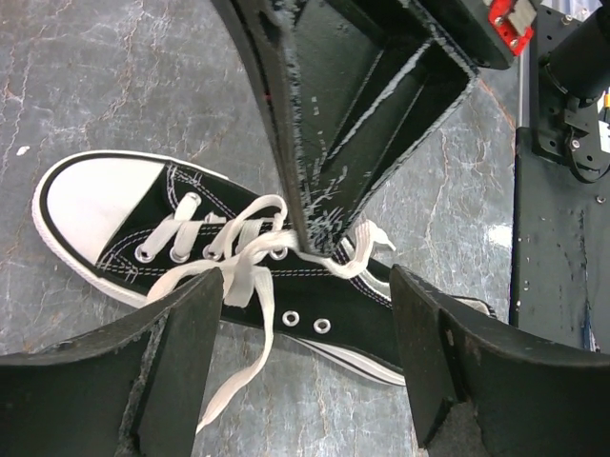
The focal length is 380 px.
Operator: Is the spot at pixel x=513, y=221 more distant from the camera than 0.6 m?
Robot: no
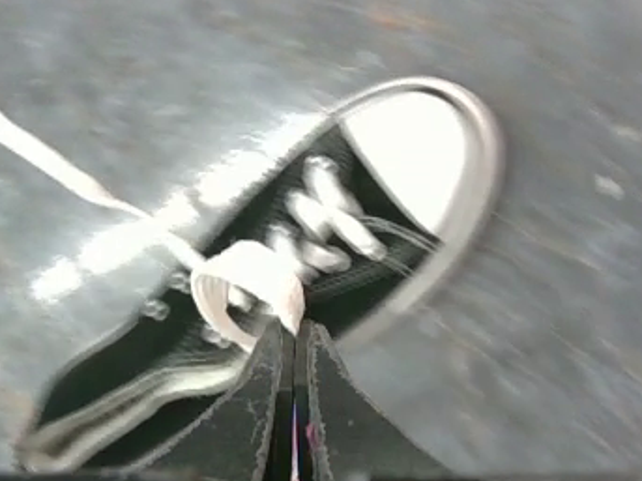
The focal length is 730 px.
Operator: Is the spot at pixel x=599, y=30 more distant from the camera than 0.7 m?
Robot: no
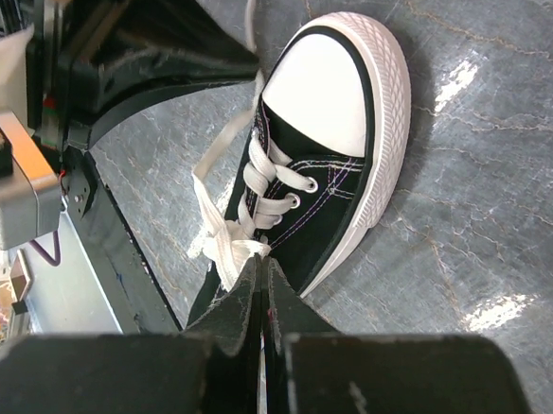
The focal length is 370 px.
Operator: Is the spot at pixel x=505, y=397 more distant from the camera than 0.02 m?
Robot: yes
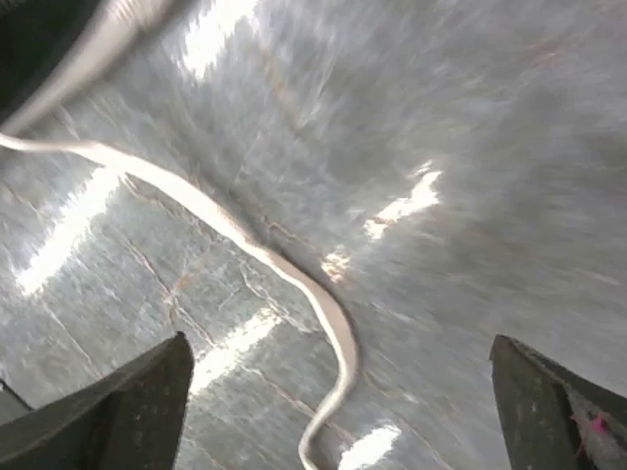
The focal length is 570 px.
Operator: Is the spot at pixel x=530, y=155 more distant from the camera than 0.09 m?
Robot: yes
